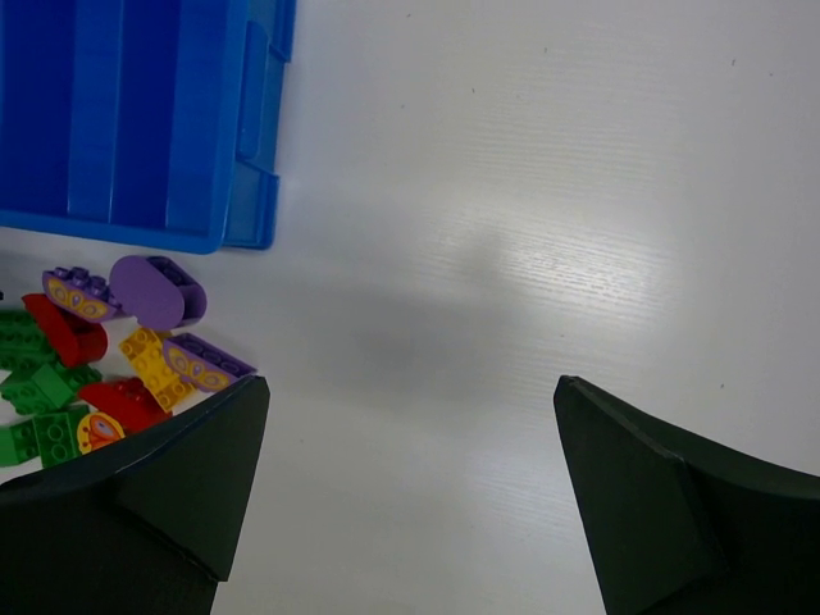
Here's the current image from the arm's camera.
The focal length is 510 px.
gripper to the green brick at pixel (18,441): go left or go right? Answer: left
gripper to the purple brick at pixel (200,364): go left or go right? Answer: left
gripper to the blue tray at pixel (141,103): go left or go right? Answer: left
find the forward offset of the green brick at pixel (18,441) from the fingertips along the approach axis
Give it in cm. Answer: about 10.0 cm
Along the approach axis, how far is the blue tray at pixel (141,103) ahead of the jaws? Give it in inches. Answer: about 9.7 in
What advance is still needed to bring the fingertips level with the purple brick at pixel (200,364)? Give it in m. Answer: about 0.126 m
